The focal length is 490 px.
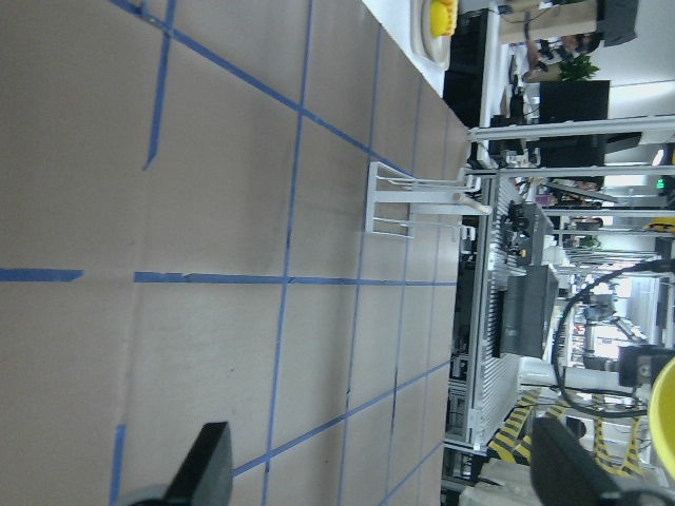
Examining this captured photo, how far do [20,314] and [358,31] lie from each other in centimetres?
68.3

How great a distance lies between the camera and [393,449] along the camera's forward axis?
1.102m

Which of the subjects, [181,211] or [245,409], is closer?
[181,211]

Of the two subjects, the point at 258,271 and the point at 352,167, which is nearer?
the point at 258,271

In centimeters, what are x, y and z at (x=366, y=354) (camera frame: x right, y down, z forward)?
(5.0, 19.2, 94.1)

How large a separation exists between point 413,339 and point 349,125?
0.581 m

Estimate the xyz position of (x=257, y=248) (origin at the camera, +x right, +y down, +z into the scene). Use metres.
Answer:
(-0.105, -0.009, 0.621)

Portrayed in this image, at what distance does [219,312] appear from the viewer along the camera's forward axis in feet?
1.857

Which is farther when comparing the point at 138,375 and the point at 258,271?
the point at 258,271

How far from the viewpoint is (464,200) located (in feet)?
2.720

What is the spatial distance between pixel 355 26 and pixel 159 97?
0.464m

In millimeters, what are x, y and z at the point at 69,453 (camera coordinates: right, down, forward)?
(-228, 167, 409)

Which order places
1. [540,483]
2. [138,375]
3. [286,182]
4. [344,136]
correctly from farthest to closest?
1. [344,136]
2. [286,182]
3. [138,375]
4. [540,483]

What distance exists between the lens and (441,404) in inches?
56.66

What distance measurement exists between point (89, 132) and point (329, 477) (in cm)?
67.1

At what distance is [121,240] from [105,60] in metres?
0.156

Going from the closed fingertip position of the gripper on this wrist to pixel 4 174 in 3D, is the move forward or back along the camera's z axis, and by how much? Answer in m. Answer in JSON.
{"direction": "forward", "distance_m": 0.193}

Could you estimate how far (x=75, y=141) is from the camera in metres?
0.400

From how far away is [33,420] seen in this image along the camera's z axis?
14.98 inches

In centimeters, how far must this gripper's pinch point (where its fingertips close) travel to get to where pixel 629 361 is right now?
25.8

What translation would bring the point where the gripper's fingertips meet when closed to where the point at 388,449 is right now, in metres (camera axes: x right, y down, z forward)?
(0.093, 0.370, 0.913)

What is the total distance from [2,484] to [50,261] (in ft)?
0.555

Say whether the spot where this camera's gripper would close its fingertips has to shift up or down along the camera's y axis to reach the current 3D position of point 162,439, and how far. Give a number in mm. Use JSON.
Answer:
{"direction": "down", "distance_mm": 131}

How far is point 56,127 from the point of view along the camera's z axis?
1.262 feet

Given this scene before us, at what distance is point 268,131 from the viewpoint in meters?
0.624

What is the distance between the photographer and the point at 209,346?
1.814ft

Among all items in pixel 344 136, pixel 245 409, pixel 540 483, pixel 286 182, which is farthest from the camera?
pixel 344 136
